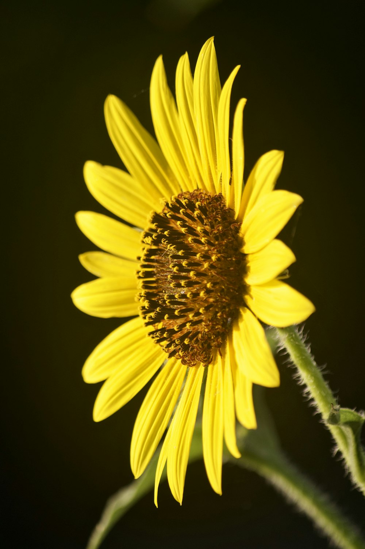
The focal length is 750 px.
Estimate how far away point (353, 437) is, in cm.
12.7
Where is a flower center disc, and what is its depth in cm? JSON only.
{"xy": [192, 276], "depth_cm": 15.1}
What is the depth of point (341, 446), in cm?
13.2
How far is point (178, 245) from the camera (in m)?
0.16
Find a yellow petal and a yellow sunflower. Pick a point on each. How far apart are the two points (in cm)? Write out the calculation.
Yellow petal: pixel (208, 111), depth: about 14.4 cm
Yellow sunflower: pixel (187, 272), depth: about 15.3 cm
Gap across the image: about 3.1 cm
Depth gap = 15.3 - 14.4 = 0.9 cm
Total distance = sqrt(gap across the image^2 + depth gap^2) = sqrt(3.1^2 + 0.9^2) = 3.2 cm
